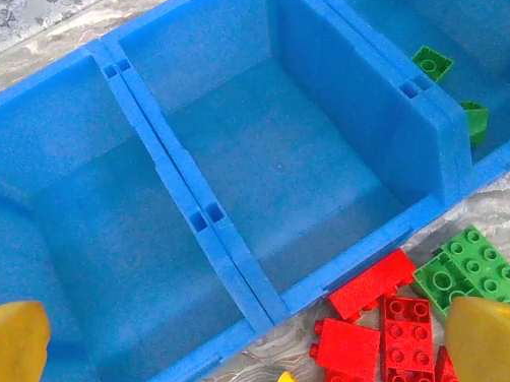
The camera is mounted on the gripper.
Q1. Suppose a fan blew on the red lego at (392, 272) from the side that faces the centre of the picture. Which way would it get pushed, left or right?
A1. Right.

Q2. Would cropping away the left half of the photo leave the red lego at (392, 272) in it?
A2. Yes.

